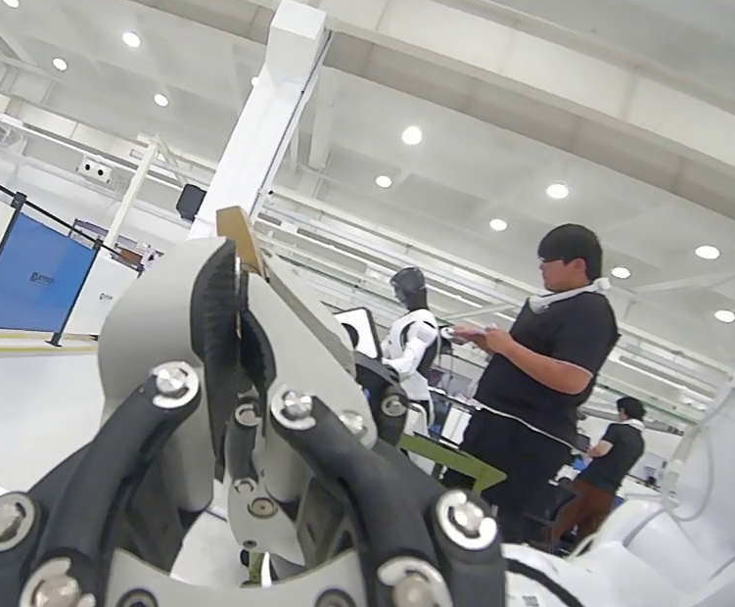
So how far away from us is the point at (586, 564) in this picture (meters)?
0.47 metres
Compared with the point at (105, 73), is the point at (21, 467) farther from the camera?
no
Given 3 metres, is the point at (575, 281) nearer the camera than that?
yes
How far off is the point at (213, 254) from whoever took this picture (meters)?
0.14 metres
Find out if the point at (427, 194) is farther than 4 metres from the camera
yes
If I'm looking through this camera, how far away is the point at (518, 392) (meters)?
1.84 metres
What is the direct line distance between the point at (575, 281) and the point at (21, 467) (meters)?
2.41 metres
Measure the point at (105, 73) to the point at (586, 564), straight line. (Unit: meters)
8.68 metres
